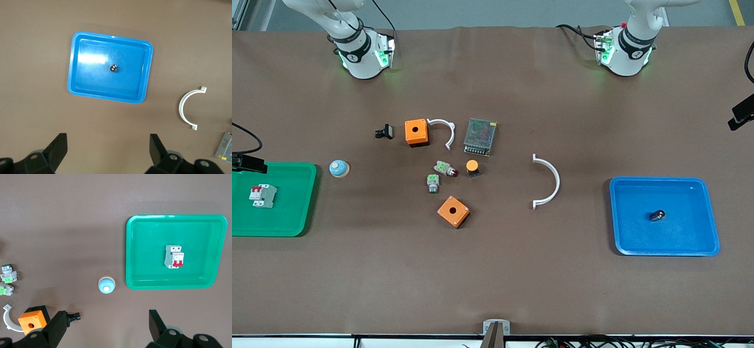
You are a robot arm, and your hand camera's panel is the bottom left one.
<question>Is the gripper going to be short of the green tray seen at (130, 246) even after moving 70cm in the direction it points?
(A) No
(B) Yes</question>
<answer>(A) No</answer>
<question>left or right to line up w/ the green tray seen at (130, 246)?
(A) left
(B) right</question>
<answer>(B) right</answer>
